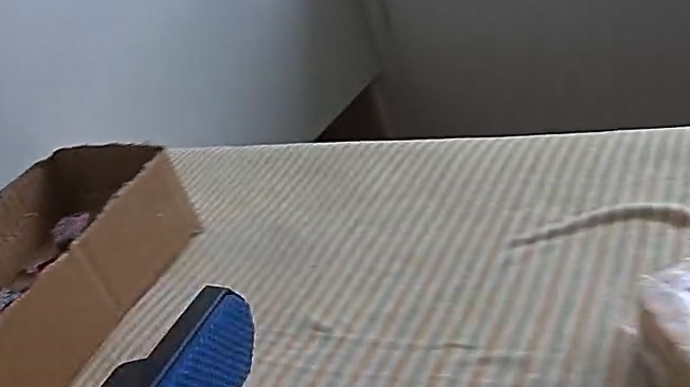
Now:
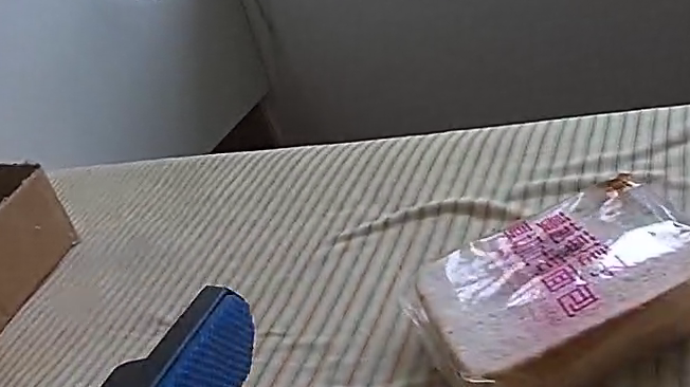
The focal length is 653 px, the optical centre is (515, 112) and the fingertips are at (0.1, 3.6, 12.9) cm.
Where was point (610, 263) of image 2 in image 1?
out of view
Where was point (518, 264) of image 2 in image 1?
out of view
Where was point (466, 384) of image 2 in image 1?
out of view
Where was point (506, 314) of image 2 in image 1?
out of view
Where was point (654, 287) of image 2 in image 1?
out of view
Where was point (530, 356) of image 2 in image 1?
out of view
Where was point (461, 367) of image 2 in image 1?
out of view
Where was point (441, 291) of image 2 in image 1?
[668, 306]
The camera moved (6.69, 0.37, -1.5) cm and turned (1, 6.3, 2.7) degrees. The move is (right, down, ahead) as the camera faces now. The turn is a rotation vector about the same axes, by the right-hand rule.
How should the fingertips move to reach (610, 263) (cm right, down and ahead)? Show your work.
Match in image 1: out of view, so can't triangulate
Depth by eye ~ 24.3 cm
Right of the camera ~ 3.6 cm
Down from the camera ~ 5.8 cm
From the fingertips = (right, down, depth) - fingertips = (3.6, 5.8, 24.3) - (0.1, 3.6, 12.9) = (3.5, 2.2, 11.4) cm
Between the fingers? no
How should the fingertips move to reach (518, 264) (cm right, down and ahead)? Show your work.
Match in image 1: out of view, so can't triangulate
Depth by eye ~ 25.4 cm
Right of the camera ~ 0.1 cm
Down from the camera ~ 6.1 cm
From the fingertips = (right, down, depth) - fingertips = (0.1, 6.1, 25.4) - (0.1, 3.6, 12.9) = (0.0, 2.5, 12.5) cm
Between the fingers? no
